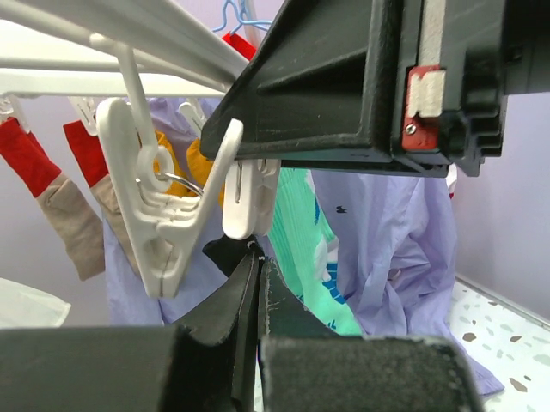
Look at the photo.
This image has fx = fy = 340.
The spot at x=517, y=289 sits 53.8 cm from the camera.
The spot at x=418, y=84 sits 7.1 cm from the camera.
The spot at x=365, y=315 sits 51.5 cm from the camera.
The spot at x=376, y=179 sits 43.1 cm from the camera.
